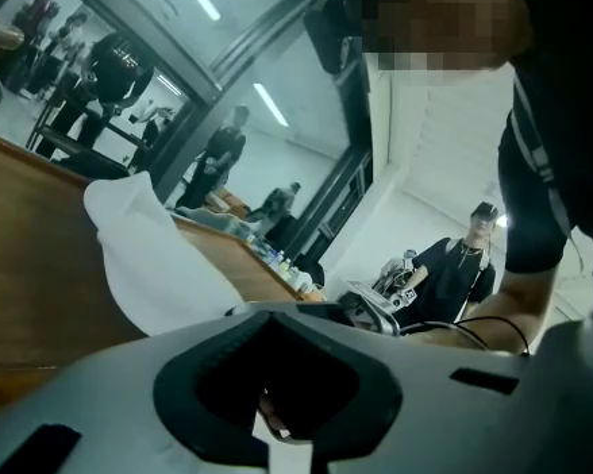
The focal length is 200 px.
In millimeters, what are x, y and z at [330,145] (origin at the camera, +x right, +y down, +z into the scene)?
(380, -970, 2046)

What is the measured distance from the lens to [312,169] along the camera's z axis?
2.057 meters

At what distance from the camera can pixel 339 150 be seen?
2.224 m

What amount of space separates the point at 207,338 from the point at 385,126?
8.755 ft

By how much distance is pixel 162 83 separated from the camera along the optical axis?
0.552 meters

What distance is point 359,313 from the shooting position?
194 millimetres

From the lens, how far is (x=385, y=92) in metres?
1.651

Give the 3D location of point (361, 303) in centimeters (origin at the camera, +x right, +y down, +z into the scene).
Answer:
(6.4, 6.5, 19.7)

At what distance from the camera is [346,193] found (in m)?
2.709

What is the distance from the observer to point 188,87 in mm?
550

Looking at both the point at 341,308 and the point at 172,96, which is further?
the point at 172,96

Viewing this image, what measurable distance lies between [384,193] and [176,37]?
3072mm

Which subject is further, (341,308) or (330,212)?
(330,212)

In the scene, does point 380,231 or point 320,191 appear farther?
point 380,231

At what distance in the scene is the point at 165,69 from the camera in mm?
477

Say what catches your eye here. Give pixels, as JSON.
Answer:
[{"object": "slipper", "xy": [154, 265]}]

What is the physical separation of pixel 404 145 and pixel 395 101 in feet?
2.427

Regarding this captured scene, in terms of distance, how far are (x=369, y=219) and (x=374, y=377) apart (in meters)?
3.157
